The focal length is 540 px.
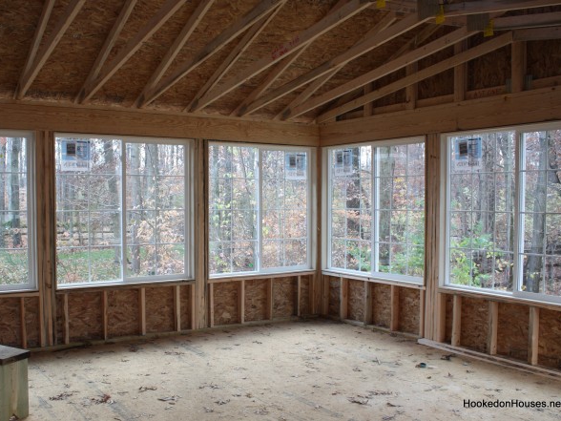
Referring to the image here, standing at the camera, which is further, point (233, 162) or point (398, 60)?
point (233, 162)

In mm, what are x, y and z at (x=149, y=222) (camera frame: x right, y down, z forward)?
(-1585, 150, 6548)

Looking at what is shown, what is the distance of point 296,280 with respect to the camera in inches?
298

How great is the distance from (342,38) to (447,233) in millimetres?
2492

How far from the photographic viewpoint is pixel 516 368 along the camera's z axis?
5.24m

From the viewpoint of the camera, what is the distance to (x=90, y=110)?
6174 mm

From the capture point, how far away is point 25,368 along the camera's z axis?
13.5ft

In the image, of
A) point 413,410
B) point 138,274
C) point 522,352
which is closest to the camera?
point 413,410

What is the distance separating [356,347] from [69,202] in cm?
363

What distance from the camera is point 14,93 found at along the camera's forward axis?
5714 mm

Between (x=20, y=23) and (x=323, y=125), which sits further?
(x=323, y=125)

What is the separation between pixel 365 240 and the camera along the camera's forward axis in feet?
23.2

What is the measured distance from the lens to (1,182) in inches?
230

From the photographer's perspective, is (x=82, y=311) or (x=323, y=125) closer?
(x=82, y=311)

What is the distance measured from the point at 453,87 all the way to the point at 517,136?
3.33 feet

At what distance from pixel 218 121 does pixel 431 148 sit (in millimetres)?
2668

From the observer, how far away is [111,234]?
6.35m

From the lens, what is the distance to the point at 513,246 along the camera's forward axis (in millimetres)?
5431

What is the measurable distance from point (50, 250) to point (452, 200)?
4520 millimetres

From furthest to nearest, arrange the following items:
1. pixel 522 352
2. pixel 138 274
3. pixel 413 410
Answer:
1. pixel 138 274
2. pixel 522 352
3. pixel 413 410

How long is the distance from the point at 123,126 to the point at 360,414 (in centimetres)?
417

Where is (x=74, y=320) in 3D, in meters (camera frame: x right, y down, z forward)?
(-2.34, 1.25, 6.18)

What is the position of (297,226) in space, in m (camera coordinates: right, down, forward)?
(0.24, 0.23, 7.62)
